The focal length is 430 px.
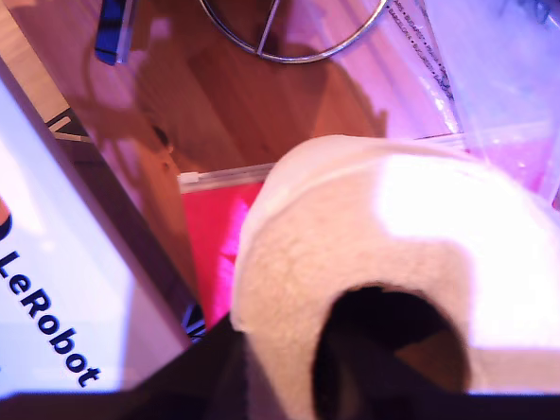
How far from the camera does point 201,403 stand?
7.1 cm

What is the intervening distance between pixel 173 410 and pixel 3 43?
0.330 m

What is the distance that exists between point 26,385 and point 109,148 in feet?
0.635

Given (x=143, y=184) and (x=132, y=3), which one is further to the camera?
(x=143, y=184)

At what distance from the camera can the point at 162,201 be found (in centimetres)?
31.2

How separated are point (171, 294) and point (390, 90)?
21.7 centimetres

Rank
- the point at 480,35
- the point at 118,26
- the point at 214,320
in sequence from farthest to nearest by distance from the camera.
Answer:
1. the point at 214,320
2. the point at 480,35
3. the point at 118,26

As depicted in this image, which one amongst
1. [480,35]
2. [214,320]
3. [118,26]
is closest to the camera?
[118,26]

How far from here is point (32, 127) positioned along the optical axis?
0.303 metres

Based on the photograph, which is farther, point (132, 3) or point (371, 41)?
point (371, 41)

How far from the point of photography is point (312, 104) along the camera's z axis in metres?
0.298

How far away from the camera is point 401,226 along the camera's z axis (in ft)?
0.298

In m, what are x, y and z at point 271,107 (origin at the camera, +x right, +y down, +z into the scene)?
(-0.006, -0.071, 0.299)

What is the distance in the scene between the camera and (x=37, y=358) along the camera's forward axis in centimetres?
32.4

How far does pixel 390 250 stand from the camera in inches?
3.58

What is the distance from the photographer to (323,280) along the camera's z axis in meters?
0.092

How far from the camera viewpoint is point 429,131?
297 millimetres

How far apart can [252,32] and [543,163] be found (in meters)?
0.216

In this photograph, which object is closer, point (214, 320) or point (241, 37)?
point (241, 37)

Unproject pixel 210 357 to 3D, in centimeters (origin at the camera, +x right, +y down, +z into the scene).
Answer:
(-1.5, 3.1, 9.0)

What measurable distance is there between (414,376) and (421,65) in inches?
9.96

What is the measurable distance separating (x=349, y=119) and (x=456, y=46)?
0.269 ft

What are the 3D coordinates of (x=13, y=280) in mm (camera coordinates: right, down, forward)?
(-195, 52, 314)
